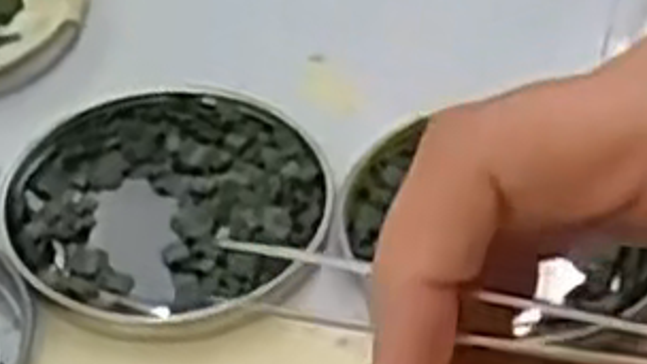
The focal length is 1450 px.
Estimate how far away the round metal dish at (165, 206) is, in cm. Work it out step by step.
Edge pixels: (0, 214), (332, 214)
Real span ≈ 8.1 cm
Span in the image = 332 - 0 = 332 px
Distance = focal length · real span / span in the image = 1450 · 8.1 / 332 = 35.4 cm
